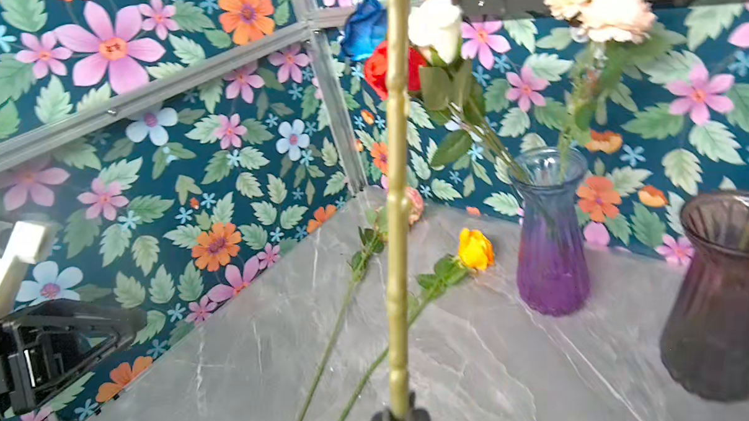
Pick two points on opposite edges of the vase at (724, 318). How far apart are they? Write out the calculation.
Physical size: about 22.8 cm
Edge pixels: (711, 400), (745, 192)
Apparent size = sqrt((745 - 711)^2 + (400 - 192)^2) = 211 px
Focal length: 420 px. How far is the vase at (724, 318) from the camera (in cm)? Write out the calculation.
Distance = focal length * physical size / apparent size = 420 * 22.8 / 211 = 45.4 cm
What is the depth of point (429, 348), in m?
0.63
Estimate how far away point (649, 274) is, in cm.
65.0
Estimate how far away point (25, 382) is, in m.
0.31
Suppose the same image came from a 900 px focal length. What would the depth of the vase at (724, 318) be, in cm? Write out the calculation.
Distance = focal length * physical size / apparent size = 900 * 22.8 / 211 = 97.3 cm
